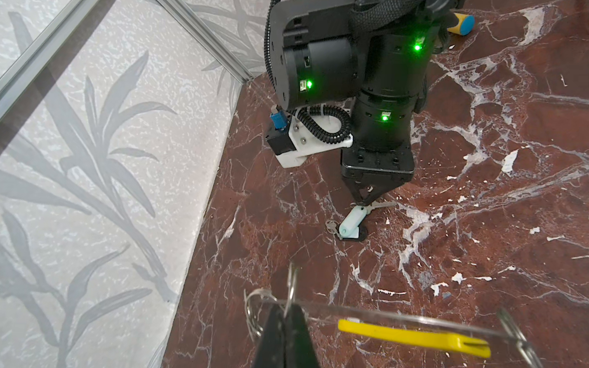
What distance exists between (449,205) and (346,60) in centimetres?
22.5

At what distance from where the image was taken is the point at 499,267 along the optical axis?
28.0 cm

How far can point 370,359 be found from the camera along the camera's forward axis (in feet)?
1.04

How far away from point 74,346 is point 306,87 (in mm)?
539

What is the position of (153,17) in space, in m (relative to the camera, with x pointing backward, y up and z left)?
(-0.649, 0.388, 0.350)

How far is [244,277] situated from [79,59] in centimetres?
50.0

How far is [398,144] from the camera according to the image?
26.2 centimetres

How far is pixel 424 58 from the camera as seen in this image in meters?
0.20

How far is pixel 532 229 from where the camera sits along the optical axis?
0.28 m

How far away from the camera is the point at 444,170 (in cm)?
35.0

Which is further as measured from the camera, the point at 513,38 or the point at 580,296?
the point at 513,38

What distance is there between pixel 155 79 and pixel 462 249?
676mm

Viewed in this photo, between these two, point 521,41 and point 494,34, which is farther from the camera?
point 494,34

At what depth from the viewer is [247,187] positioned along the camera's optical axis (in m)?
0.58

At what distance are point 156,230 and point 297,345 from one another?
58.8cm

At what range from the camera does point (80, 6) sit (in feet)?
1.63

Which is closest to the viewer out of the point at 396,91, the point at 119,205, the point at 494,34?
the point at 396,91

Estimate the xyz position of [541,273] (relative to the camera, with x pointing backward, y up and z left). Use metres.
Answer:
(-0.261, -0.074, -0.221)

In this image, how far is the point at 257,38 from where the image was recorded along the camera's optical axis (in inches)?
29.71

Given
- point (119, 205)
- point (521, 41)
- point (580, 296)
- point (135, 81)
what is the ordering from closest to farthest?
point (580, 296) → point (521, 41) → point (119, 205) → point (135, 81)

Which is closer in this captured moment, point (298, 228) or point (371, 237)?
point (371, 237)

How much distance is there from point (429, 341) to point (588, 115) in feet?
0.88

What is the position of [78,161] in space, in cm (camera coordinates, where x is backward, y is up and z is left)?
(-49.0, 3.9, 39.3)
